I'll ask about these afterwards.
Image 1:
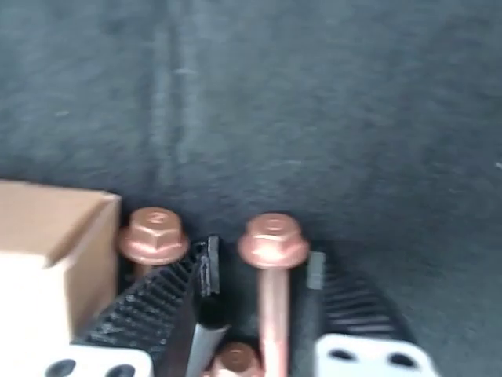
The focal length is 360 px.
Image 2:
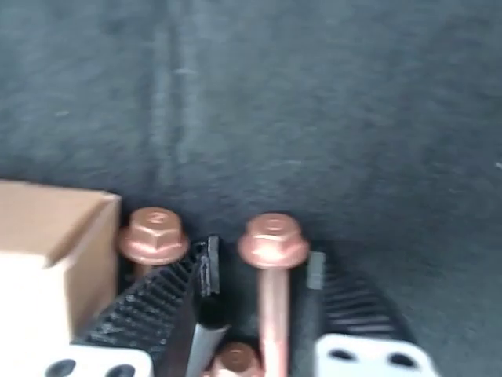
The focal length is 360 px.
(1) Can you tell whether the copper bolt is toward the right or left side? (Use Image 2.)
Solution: left
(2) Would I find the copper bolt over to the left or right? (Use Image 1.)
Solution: left
